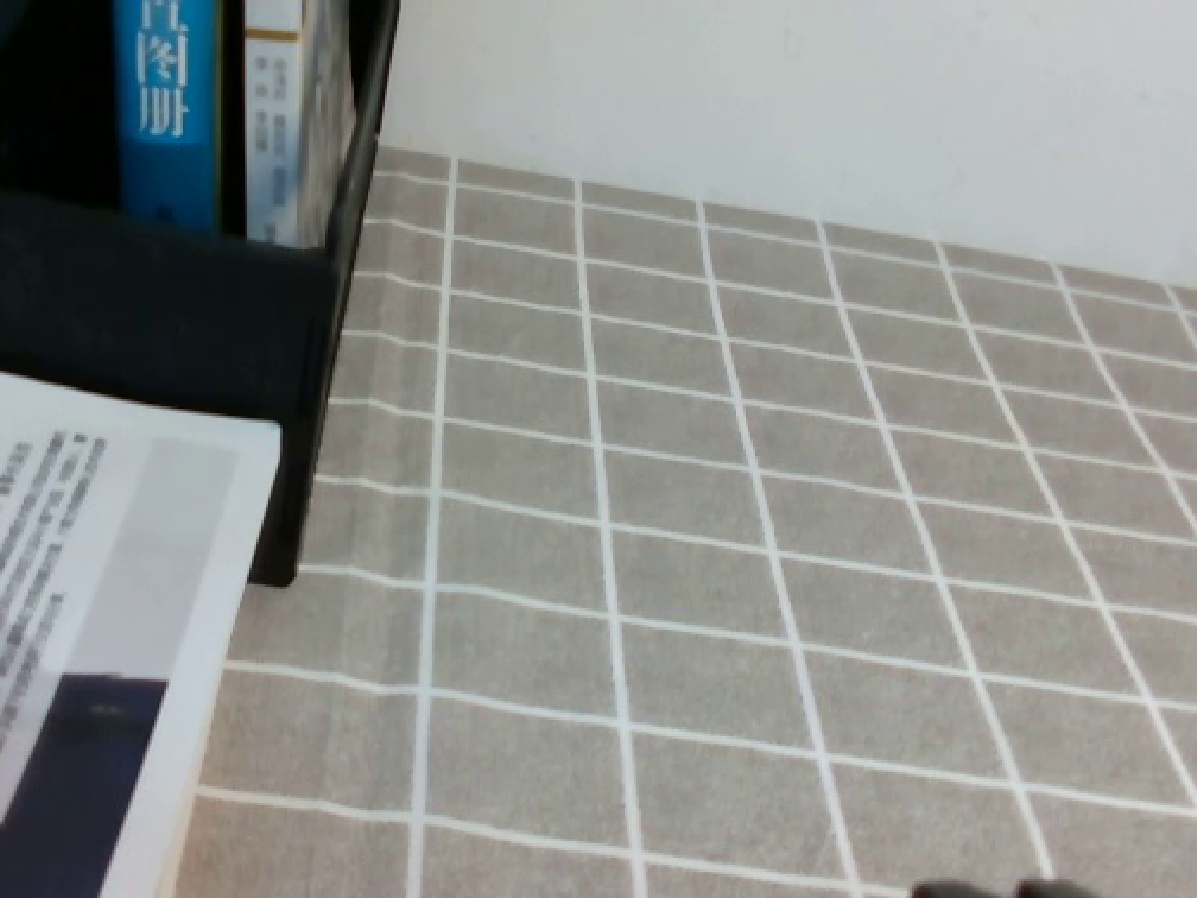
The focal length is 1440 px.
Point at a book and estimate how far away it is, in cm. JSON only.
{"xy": [165, 36], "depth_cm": 32.4}
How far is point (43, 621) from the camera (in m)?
0.275
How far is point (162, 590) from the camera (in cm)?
28.7
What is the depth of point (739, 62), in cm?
54.7
